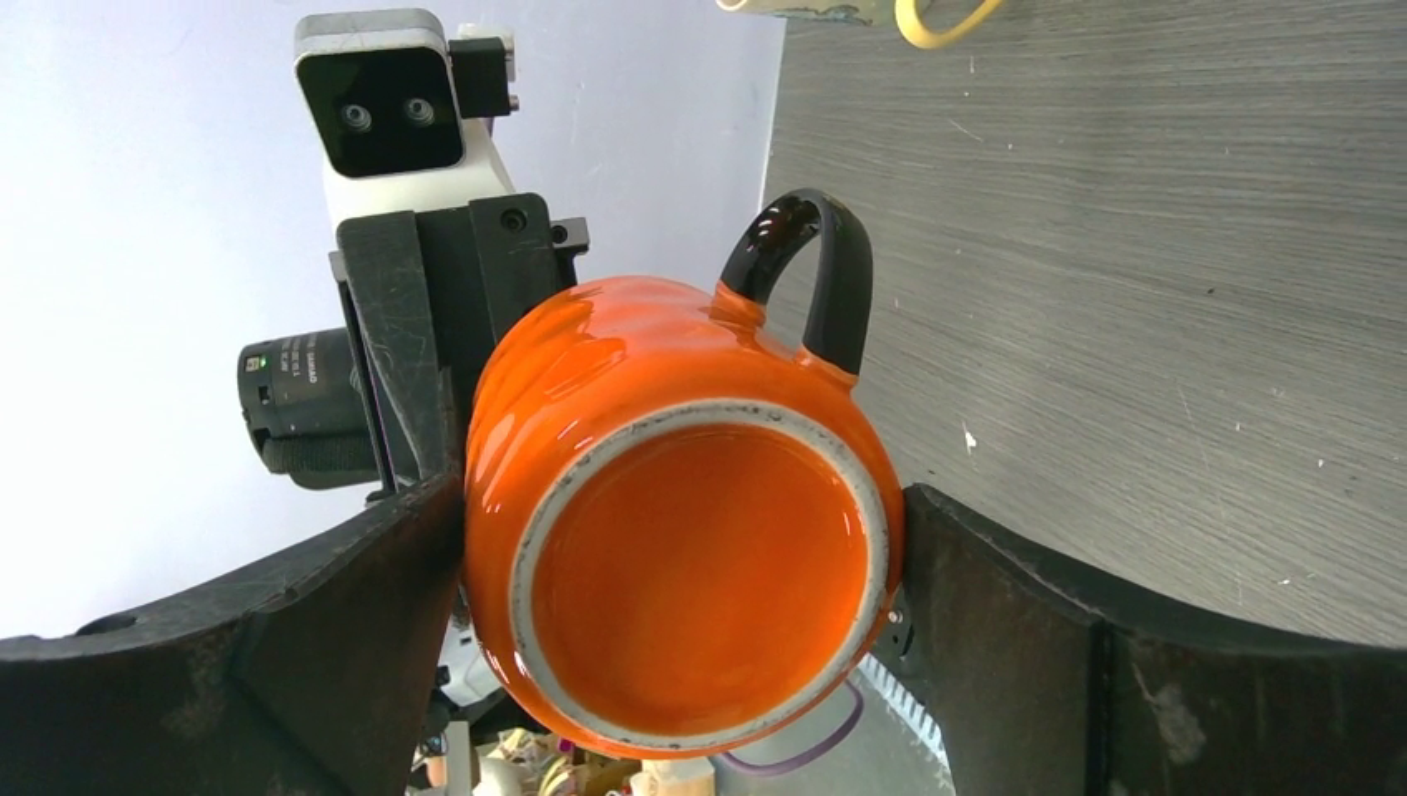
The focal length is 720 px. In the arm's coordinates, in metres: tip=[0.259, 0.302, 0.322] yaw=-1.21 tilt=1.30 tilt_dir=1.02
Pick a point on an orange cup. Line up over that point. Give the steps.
Orange cup: at (686, 521)
Where the gripper would land: (1403, 451)
Gap right in the picture ~ 0.028 m (measured in the arm's xy plane; from this camera angle, the point appears left of the landing spot)
Gap up in the picture ~ -0.001 m
Picture right, in the arm's axes = (cos(yaw), sin(yaw)) = (cos(-1.21), sin(-1.21)) = (0.353, -0.936)
Picture up, in the arm's axes = (-sin(yaw), cos(yaw)) = (0.936, 0.353)
Move = gap right * picture right + gap up * picture up = 0.028 * (0.353, -0.936) + (-0.001) * (0.936, 0.353) = (0.009, -0.027) m
New position = tip + move = (0.259, 0.302) + (0.009, -0.027) = (0.268, 0.275) m
Distance to move = sqrt(0.009**2 + (-0.027)**2) = 0.028 m
Already lined up (within 0.02 m)? 0.028 >= 0.02, so no
